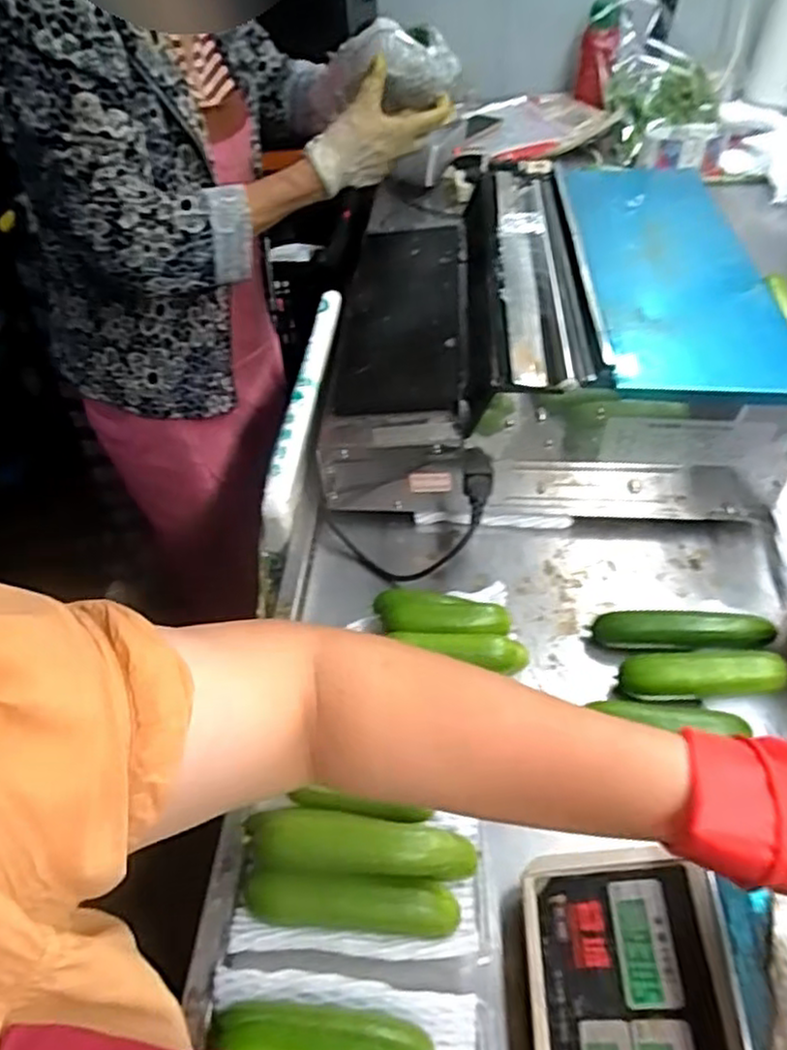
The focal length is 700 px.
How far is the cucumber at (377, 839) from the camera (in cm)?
46.2
